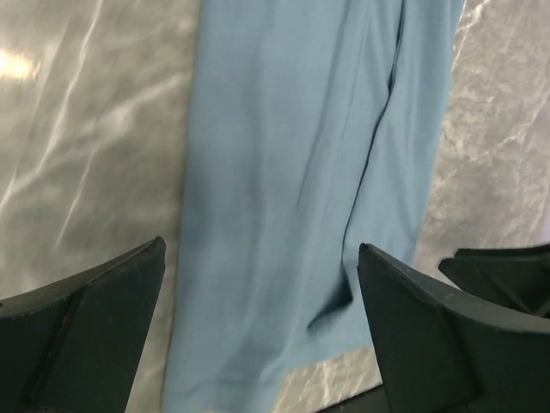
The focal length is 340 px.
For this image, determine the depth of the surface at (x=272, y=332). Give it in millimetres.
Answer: Somewhere near 288 mm.
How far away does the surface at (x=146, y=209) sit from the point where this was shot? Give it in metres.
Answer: Around 0.21 m.
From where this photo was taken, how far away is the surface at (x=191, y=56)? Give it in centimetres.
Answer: About 20 cm.
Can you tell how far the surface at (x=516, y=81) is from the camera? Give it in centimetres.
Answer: Its depth is about 44 cm.
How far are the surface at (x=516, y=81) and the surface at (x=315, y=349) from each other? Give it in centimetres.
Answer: It's about 43 cm.
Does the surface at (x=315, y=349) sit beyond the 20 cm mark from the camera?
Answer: Yes
